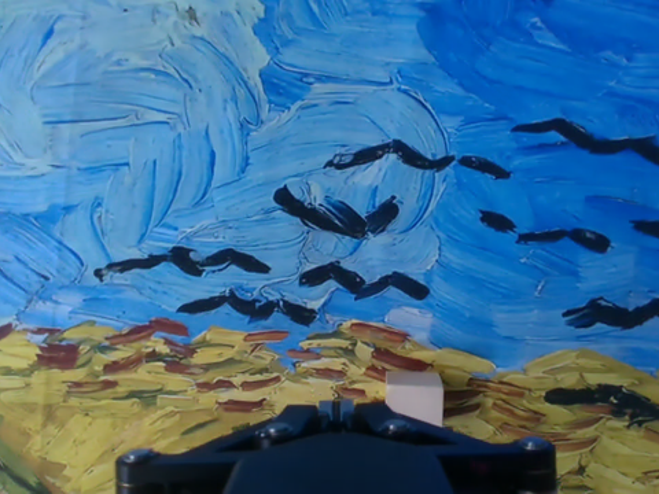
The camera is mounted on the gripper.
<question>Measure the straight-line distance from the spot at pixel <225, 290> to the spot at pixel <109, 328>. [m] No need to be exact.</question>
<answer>about 0.07 m</answer>
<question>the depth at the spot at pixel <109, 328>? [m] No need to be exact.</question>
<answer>about 0.37 m</answer>
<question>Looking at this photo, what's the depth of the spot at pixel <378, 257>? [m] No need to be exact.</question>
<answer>about 0.35 m</answer>
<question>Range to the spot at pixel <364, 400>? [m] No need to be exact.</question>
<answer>about 0.35 m</answer>
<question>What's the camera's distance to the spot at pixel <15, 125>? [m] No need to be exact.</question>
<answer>about 0.36 m</answer>
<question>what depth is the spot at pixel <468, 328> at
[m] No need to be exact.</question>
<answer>about 0.35 m</answer>
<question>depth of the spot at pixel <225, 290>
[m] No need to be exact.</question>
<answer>about 0.36 m</answer>
